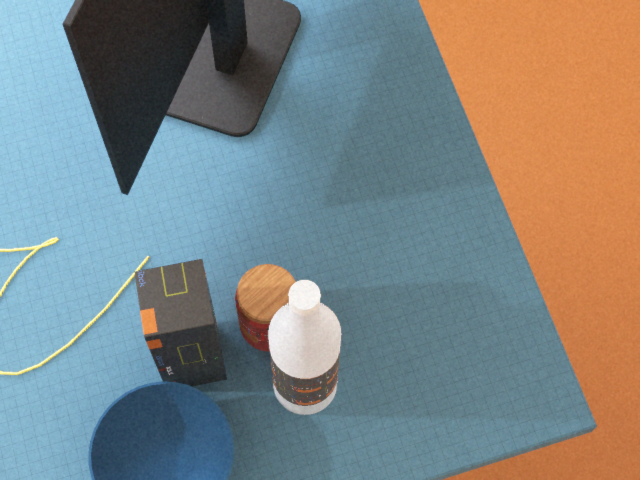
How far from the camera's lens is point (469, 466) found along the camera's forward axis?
1.303m

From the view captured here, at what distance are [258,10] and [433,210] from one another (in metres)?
0.375

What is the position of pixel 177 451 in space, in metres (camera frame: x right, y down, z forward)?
(-0.165, 0.245, 1.301)

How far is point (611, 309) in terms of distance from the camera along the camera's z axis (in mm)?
2142

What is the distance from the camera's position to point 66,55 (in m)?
1.518

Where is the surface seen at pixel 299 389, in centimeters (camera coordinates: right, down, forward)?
(-2.2, 16.3, 122.6)

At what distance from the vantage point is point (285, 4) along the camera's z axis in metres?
1.543

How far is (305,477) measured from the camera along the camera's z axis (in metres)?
1.295

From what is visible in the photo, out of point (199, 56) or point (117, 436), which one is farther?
point (199, 56)

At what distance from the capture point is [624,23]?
7.877 ft

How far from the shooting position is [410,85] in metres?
1.505

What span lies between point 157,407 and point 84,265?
0.214 metres

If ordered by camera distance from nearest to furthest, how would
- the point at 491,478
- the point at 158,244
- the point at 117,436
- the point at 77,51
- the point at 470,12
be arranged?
1. the point at 77,51
2. the point at 117,436
3. the point at 158,244
4. the point at 491,478
5. the point at 470,12

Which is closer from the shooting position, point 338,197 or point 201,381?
point 201,381

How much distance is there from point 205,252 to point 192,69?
26.3cm

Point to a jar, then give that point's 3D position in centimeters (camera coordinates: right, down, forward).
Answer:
(261, 301), at (-6.6, 6.9, 126.3)

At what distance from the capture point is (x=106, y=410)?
1269 mm

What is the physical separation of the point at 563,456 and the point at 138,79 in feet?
3.864
